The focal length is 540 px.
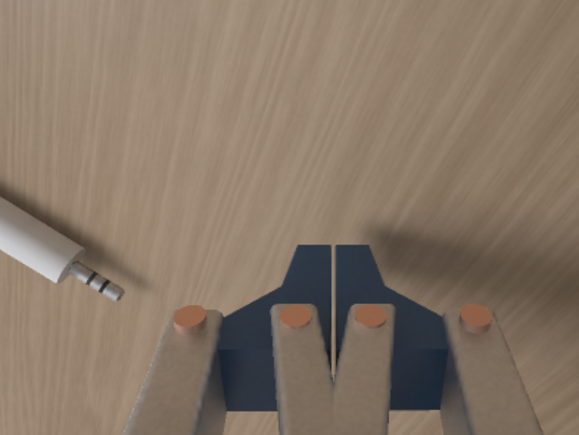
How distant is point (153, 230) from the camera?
12.7 centimetres

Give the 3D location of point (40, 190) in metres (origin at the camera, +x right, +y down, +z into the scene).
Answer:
(-0.058, -0.007, 0.132)

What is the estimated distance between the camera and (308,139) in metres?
0.097

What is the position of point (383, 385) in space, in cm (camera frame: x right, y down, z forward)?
(1.2, 2.1, 6.7)

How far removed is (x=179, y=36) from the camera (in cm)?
9.4

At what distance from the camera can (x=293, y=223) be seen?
0.364 feet

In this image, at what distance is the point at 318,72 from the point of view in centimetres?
8.9

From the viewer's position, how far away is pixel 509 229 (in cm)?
9.4

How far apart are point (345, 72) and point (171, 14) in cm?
3.1

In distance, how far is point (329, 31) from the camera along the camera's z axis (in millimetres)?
84

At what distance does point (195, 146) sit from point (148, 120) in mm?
11

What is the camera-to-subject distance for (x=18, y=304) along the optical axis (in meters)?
0.166

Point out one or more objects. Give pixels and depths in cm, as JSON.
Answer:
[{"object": "plug", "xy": [5, 226], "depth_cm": 13.1}]
